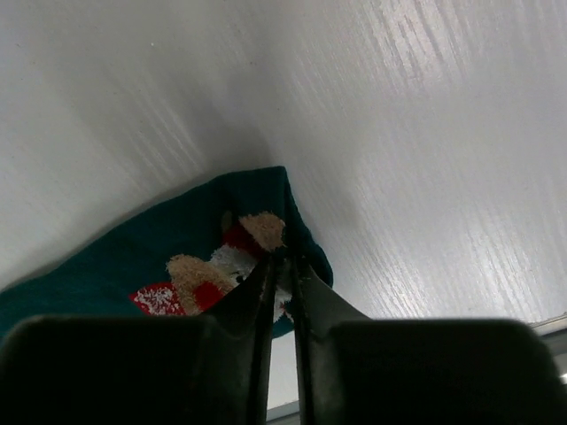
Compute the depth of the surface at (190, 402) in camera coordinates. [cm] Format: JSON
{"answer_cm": 3.0}
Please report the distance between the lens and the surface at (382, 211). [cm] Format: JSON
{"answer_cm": 13.7}
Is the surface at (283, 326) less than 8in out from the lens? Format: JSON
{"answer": true}
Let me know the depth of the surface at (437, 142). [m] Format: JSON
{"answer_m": 0.122}
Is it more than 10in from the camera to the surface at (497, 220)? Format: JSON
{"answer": false}
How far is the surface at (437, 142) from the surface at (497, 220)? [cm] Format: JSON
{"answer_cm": 4.4}
